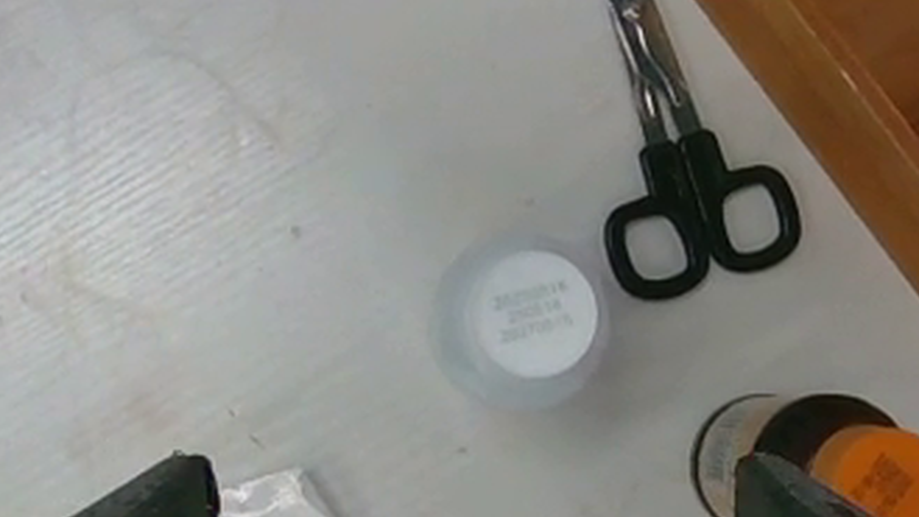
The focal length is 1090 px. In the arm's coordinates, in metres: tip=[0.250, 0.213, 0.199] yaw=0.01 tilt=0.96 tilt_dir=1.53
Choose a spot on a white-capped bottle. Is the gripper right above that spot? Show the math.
White-capped bottle: at (520, 322)
Where the gripper would land: (434, 450)
Offset right in the image ~ 0.016 m
Offset up in the image ~ 0.030 m
Image right, in the arm's axes = (cos(yaw), sin(yaw)) = (cos(0.01), sin(0.01)) = (1.000, 0.010)
Image up, in the arm's axes = (-sin(yaw), cos(yaw)) = (-0.010, 1.000)
Move = offset right * image right + offset up * image up = 0.016 * (1.000, 0.010) + 0.030 * (-0.010, 1.000) = (0.016, 0.030) m
Target = tip + move = (0.250, 0.213) + (0.016, 0.030) = (0.266, 0.243) m
Distance to move = sqrt(0.016**2 + 0.030**2) = 0.034 m
Lined up (within 0.02 m)? 0.034 >= 0.02, so no
